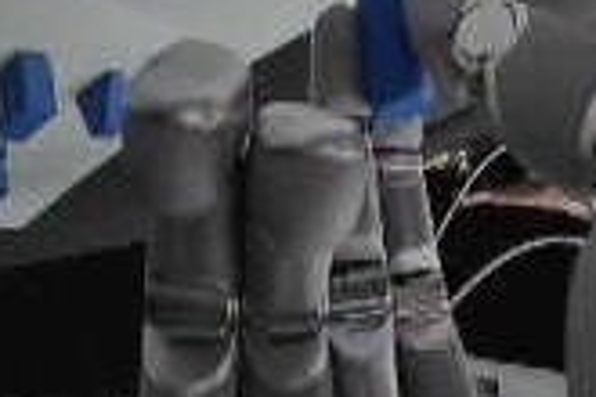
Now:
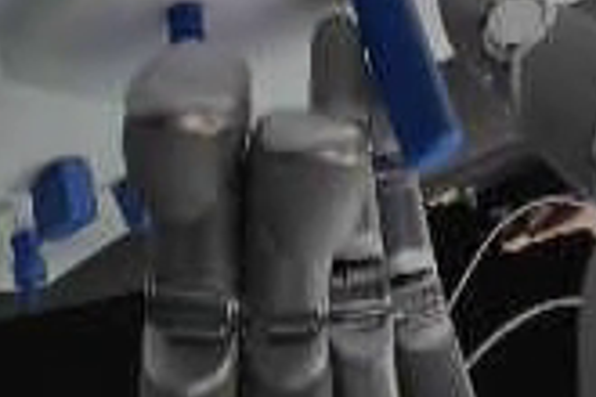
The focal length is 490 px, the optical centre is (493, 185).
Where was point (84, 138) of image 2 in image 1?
[45, 27]
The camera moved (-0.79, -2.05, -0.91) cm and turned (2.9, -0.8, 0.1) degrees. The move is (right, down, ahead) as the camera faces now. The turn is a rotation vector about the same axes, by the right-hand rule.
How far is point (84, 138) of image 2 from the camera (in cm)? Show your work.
In image 1: (45, 27)
Lens distortion: too large to triangulate
Depth by eye ≈ 12.2 cm
